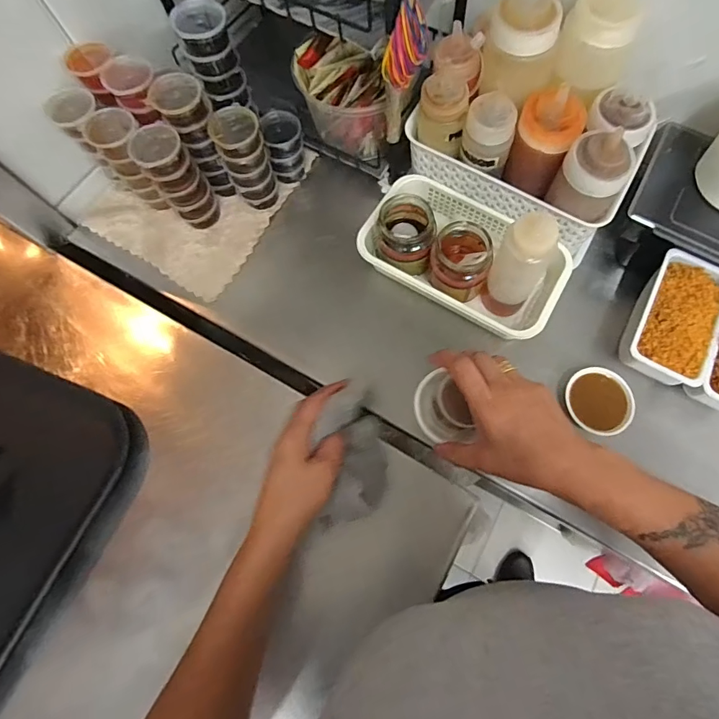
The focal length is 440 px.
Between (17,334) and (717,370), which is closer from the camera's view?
(717,370)

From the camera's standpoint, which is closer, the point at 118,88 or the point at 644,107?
the point at 644,107

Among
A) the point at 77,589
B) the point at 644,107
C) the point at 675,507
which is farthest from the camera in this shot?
the point at 77,589

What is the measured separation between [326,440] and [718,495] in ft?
1.422

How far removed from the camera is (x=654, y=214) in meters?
0.424

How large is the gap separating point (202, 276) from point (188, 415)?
0.548 feet

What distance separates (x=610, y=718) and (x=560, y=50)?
50.5 centimetres

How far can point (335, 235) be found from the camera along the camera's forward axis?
572mm

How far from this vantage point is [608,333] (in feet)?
1.624

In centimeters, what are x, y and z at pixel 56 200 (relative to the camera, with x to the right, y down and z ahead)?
(-35.9, -19.7, 57.1)

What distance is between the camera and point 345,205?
58.5 cm

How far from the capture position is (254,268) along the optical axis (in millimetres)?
554

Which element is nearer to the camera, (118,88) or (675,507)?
(675,507)

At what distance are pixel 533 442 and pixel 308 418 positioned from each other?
0.196 metres

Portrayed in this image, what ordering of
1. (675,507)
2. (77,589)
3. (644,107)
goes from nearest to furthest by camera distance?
(675,507) → (644,107) → (77,589)

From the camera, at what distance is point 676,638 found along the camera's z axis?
21.9 centimetres

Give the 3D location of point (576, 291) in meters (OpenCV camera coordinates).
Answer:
(0.272, -0.087, 0.510)

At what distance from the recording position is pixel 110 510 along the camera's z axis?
0.489 metres

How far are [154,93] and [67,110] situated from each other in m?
0.125

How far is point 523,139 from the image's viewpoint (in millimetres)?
410

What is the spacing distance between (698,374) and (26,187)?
740 millimetres

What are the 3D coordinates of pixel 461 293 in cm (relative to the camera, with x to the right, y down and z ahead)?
(11.7, -7.6, 47.3)

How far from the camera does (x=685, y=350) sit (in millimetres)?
397
